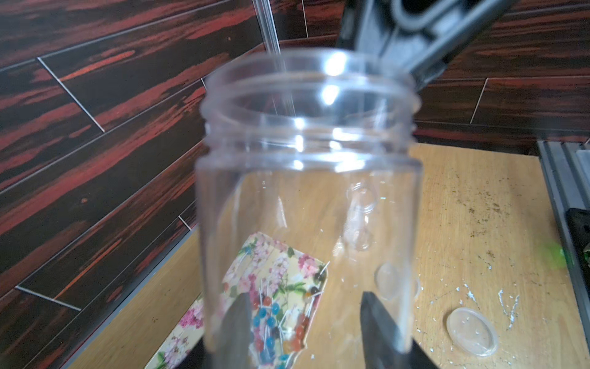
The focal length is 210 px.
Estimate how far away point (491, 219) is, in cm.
40.2
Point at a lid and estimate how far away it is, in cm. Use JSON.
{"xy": [472, 332], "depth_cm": 29.2}
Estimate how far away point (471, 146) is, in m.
0.581
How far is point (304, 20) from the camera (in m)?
0.575
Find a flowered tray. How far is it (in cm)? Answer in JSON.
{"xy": [281, 277], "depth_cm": 6.5}
